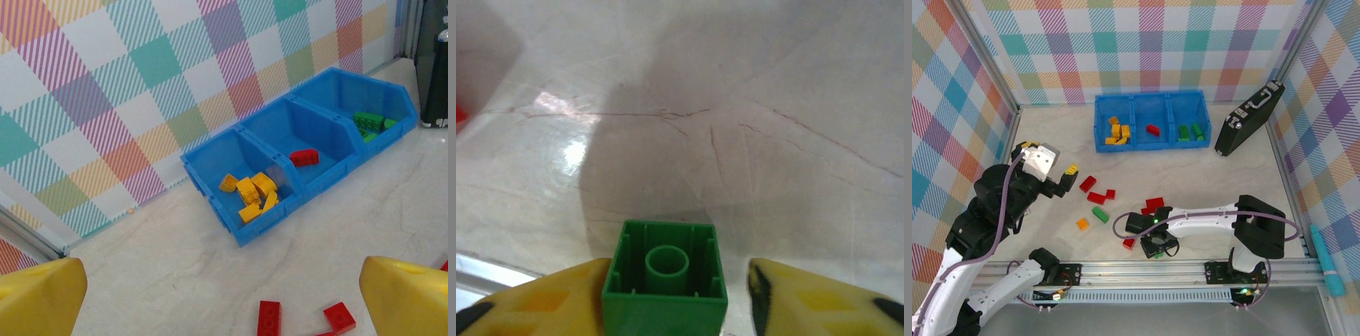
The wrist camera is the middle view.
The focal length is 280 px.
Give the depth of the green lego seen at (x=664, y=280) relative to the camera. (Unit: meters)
About 0.075 m.
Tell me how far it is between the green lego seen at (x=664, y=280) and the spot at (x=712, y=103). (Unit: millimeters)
I'd say 51 mm.
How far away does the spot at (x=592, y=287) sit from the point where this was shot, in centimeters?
7.2 cm from the camera.
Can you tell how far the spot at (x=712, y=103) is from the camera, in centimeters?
The depth is 7.8 cm.
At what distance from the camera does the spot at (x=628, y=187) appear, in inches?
The spot at (x=628, y=187) sits about 3.5 in away.
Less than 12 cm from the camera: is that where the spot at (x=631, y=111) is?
yes
